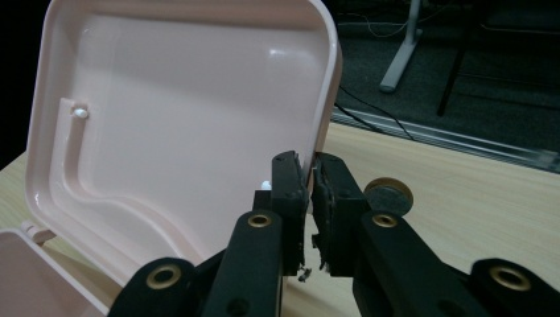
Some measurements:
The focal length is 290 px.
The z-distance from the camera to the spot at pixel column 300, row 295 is 0.258 m.
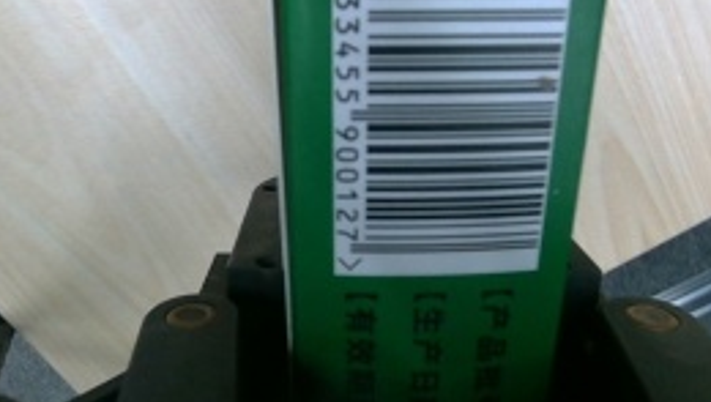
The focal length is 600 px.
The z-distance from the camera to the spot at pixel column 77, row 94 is 0.213 m.
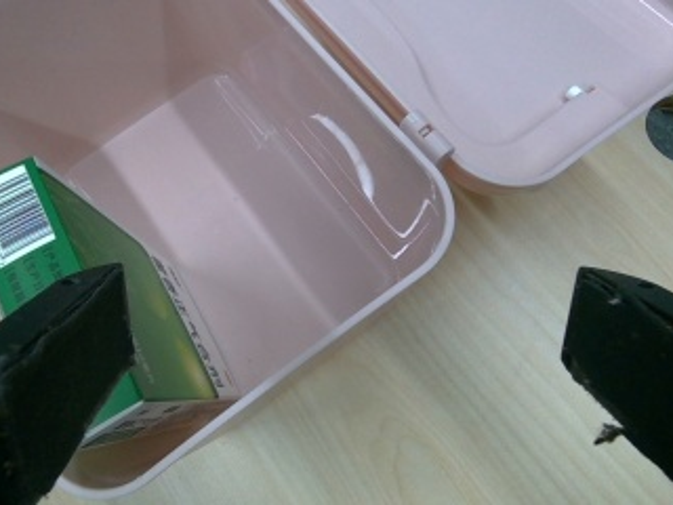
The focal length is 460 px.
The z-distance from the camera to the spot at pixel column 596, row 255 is 0.278 m.
